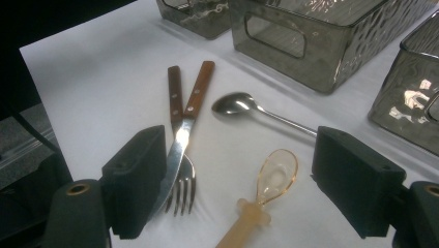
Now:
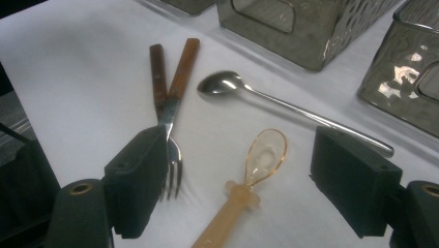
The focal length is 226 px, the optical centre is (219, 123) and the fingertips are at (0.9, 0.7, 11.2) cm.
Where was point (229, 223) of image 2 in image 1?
[240, 240]
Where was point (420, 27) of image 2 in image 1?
[427, 56]
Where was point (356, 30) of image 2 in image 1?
[366, 55]
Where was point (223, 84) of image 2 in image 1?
[236, 104]
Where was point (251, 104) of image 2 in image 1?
[263, 125]
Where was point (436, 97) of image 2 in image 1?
out of view
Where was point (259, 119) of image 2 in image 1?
[271, 139]
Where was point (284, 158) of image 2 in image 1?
[294, 178]
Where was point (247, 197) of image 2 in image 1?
[259, 216]
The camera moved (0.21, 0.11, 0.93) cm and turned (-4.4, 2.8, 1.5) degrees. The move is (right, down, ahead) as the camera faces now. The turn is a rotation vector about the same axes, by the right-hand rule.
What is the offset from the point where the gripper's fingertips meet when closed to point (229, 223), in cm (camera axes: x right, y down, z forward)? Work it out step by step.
Same point in image 1: (240, 240)
Lens distortion: small
With the camera's turn undone = (240, 240) rotated by (4.4, -2.8, -1.5) degrees = (231, 218)
Disparity in y = 218 - 223 = -5 px, too small to triangulate
Depth by eye ≈ 14.8 cm
Right of the camera = (x - centre x) × depth / focal length = (229 - 219) × 14.8 / 226 = 0.7 cm
Down from the camera = (y - centre y) × depth / focal length = (223 - 123) × 14.8 / 226 = 6.5 cm
From the fingertips = (right, down, depth) - fingertips = (0.7, 6.5, 14.8) - (0.9, 0.7, 11.2) = (-0.2, 5.8, 3.6) cm
Between the fingers? no
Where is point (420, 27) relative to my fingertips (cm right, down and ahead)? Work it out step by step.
Same point in image 1: (427, 56)
Lens distortion: small
With the camera's turn undone = (427, 56) rotated by (4.4, -2.8, -1.5) degrees = (411, 35)
Disparity in x = 411 - 420 = -9 px, too small to triangulate
Depth by eye ≈ 13.7 cm
Right of the camera = (x - centre x) × depth / focal length = (420 - 219) × 13.7 / 226 = 12.2 cm
Down from the camera = (y - centre y) × depth / focal length = (27 - 123) × 13.7 / 226 = -5.8 cm
From the fingertips = (right, down, depth) - fingertips = (12.2, -5.8, 13.7) - (0.9, 0.7, 11.2) = (11.3, -6.5, 2.5) cm
Between the fingers? no
